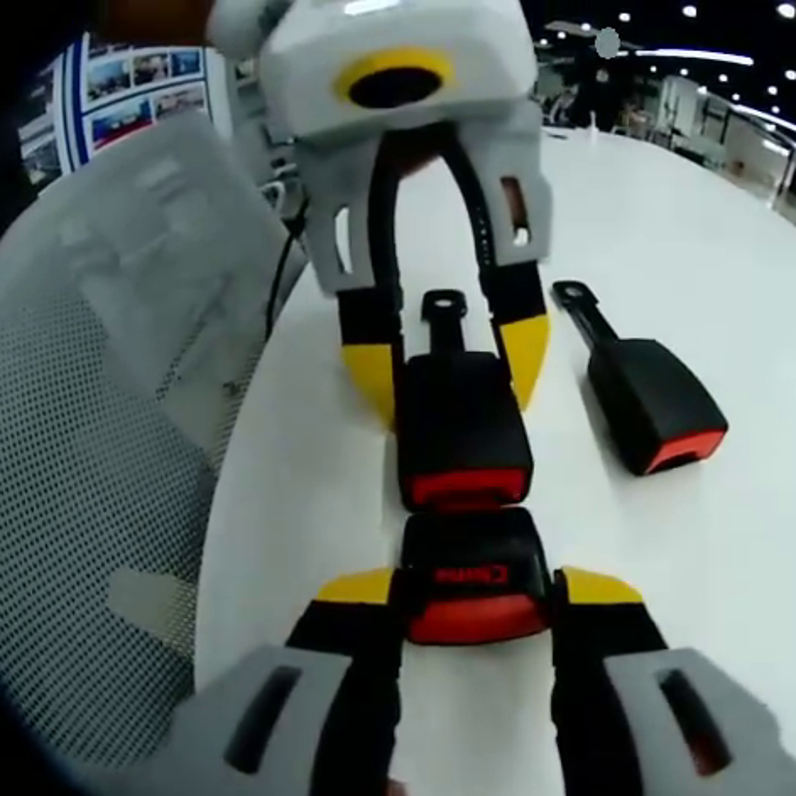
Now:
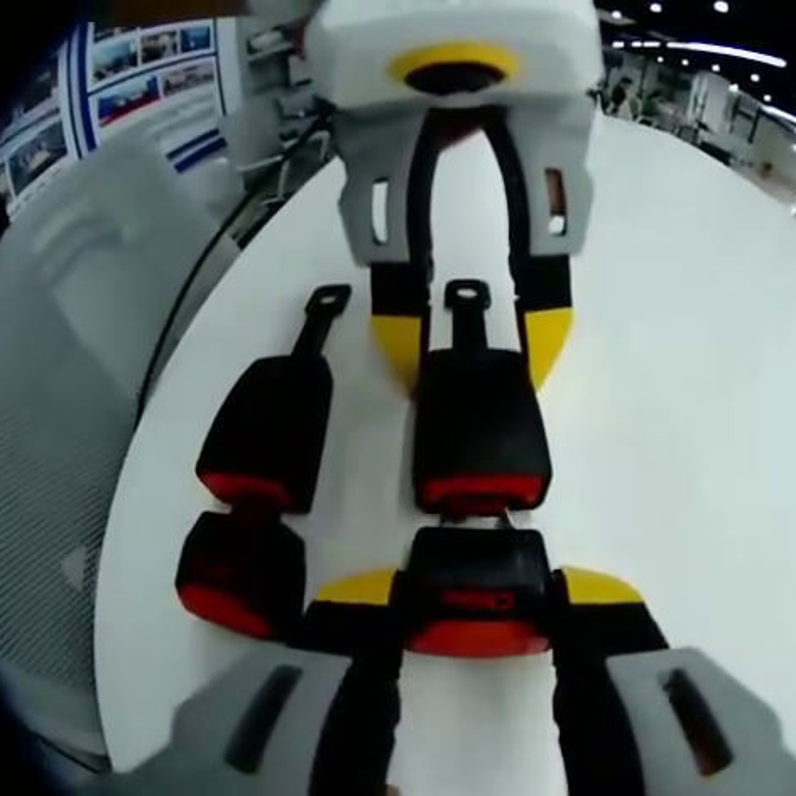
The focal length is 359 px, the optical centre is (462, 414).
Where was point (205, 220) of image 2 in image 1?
[272, 221]
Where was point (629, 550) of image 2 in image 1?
[758, 492]
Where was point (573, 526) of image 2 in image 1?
[722, 479]
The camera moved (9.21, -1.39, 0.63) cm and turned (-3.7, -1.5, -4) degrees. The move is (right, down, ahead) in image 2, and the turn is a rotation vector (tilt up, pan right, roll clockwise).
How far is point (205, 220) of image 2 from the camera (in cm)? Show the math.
In image 1: (272, 221)
Lens distortion: too large to triangulate
Estimated depth ≈ 22.9 cm
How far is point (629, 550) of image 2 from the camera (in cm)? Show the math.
In image 1: (758, 492)
Lens distortion: too large to triangulate
Estimated depth ≈ 13.8 cm
